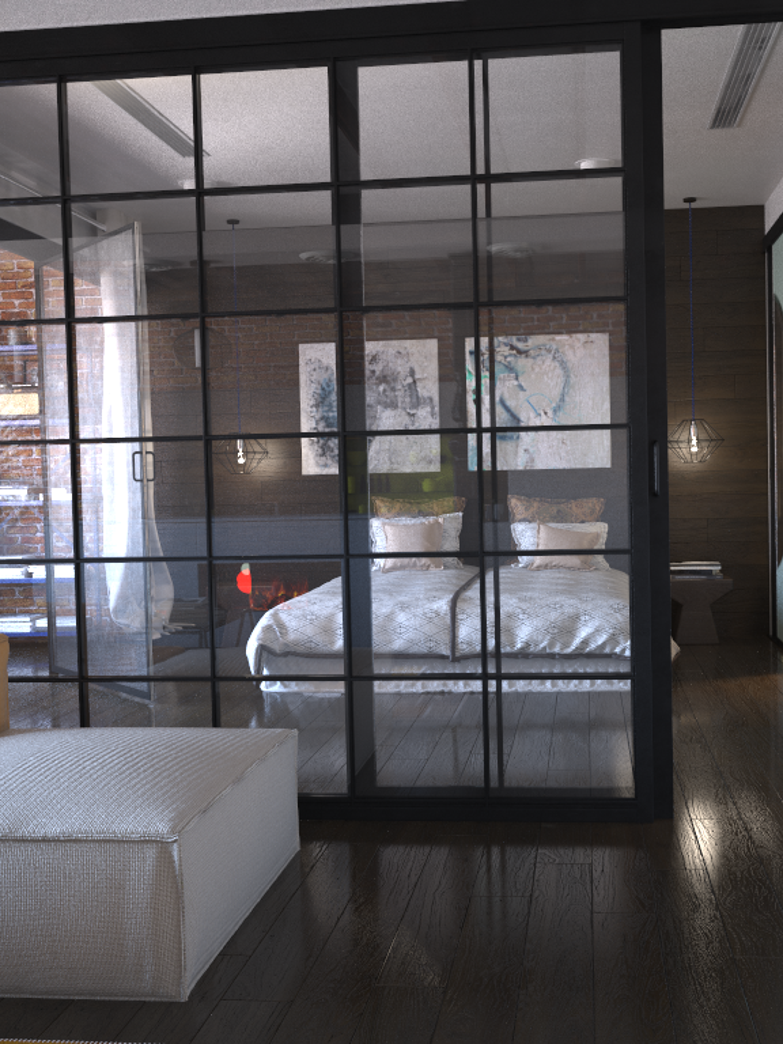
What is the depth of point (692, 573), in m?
7.49
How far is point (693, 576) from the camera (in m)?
7.49
